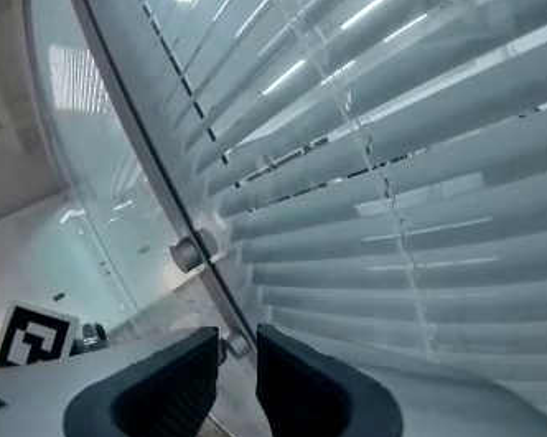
Prompt: How far does the spot at (193, 58) lie from the point of view of this shot in cm? No need to be exact.
Response: About 14 cm.

Prompt: Quick one: depth of the spot at (425, 98) in cm? No need to be exact.
Response: I'd say 8 cm.

Prompt: I'm checking: the spot at (145, 103) further than 30 cm from the camera?
Response: nope

